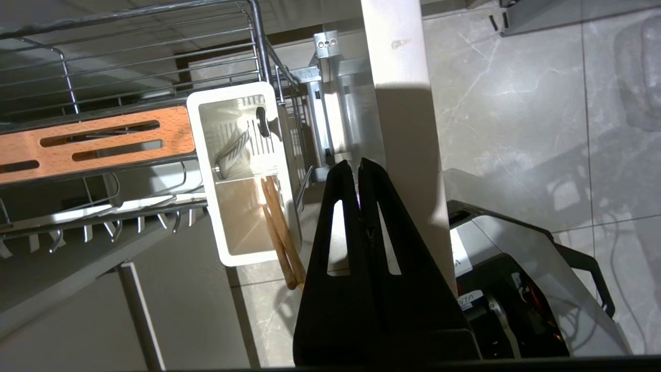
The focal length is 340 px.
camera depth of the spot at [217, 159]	317 mm
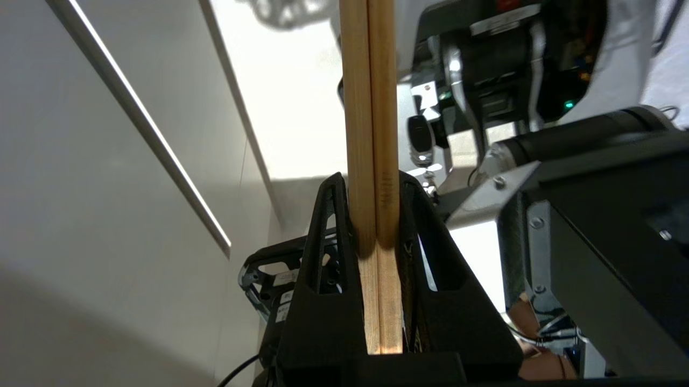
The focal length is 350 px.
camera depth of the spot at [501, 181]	344 mm
